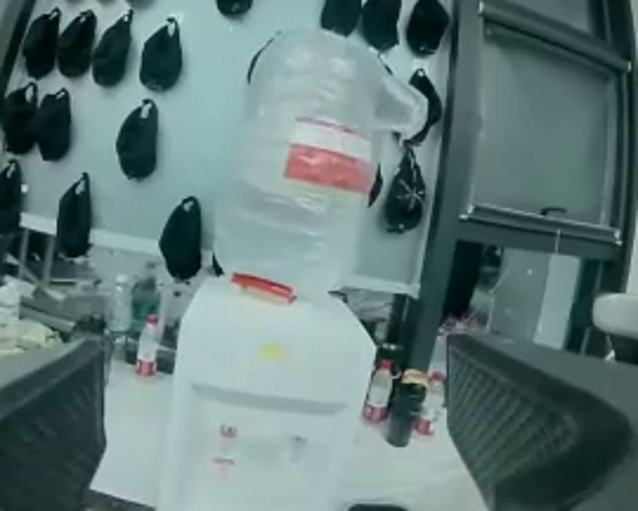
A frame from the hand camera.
[request] Which is farther out, the surface at [261, 467] or the surface at [386, 27]? Answer in a sentence.
[reply] Of the surface at [261, 467] and the surface at [386, 27], the camera is farther from the surface at [386, 27].
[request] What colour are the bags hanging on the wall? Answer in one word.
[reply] Black
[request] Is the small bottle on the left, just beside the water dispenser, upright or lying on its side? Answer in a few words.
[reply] It is upright.
[request] i need the depth for the dispenser at pixel [258, 471]
Answer in a sentence.
[reply] Relative to the camera, the dispenser at pixel [258, 471] sits at a depth of 60.5cm.
[request] I need the actual distance from the surface at [261, 8] to the surface at [386, 27], not the on-screen one. Answer in a sentence.
[reply] The estimated distance from the surface at [386, 27] to the surface at [261, 8] is 46.0cm.
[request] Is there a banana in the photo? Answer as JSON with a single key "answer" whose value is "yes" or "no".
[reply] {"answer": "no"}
